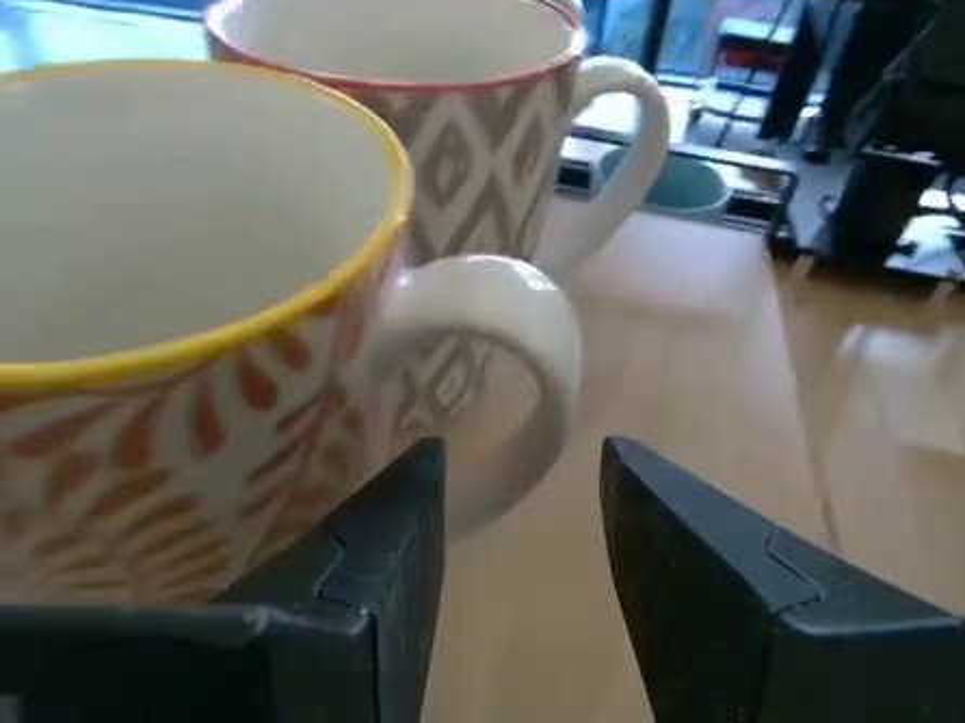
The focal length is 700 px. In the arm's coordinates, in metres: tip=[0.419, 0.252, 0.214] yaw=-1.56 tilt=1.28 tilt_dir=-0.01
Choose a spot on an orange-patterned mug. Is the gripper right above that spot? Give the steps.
Orange-patterned mug: pixel (85, 312)
Going straight down, the gripper lands at: (521, 463)
Gap right in the picture: about -0.078 m
Gap up in the picture: about 0.028 m
Picture right, in the arm's axes = (cos(yaw), sin(yaw)) = (cos(-1.56), sin(-1.56)) = (0.011, -1.000)
Picture up, in the arm's axes = (-sin(yaw), cos(yaw)) = (1.000, 0.011)
Move = gap right * picture right + gap up * picture up = -0.078 * (0.011, -1.000) + 0.028 * (1.000, 0.011) = (0.027, 0.078) m
Goal = tip + move = (0.419, 0.252) + (0.027, 0.078) = (0.446, 0.330) m
Distance to move = sqrt(0.027^2 + 0.078^2) = 0.083 m
Lined up (within 0.02 m)? 0.083 >= 0.02, so no
